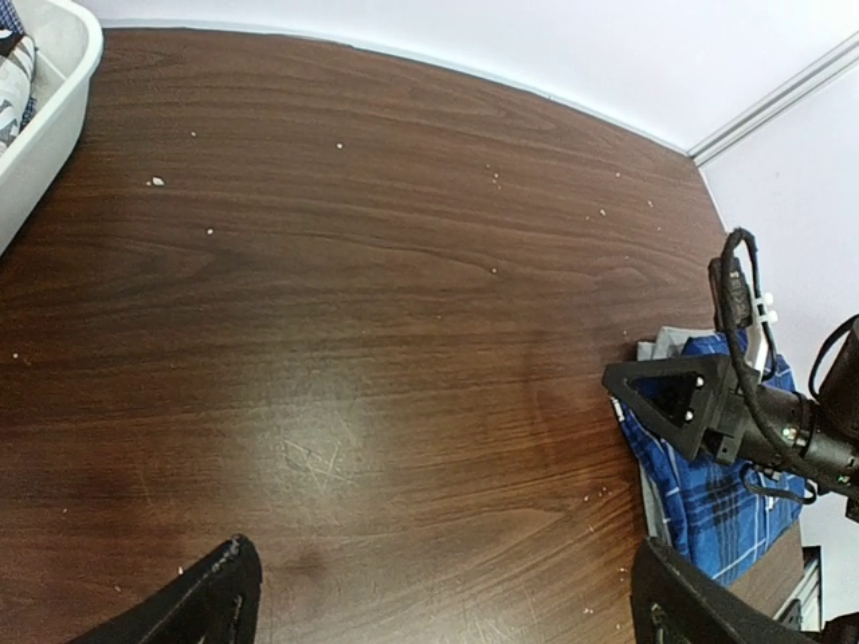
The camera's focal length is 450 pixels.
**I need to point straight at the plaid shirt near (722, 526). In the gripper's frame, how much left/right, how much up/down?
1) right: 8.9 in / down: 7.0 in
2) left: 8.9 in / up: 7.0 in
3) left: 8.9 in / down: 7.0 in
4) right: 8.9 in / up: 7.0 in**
1

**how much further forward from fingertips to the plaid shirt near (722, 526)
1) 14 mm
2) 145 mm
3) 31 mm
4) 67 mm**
2

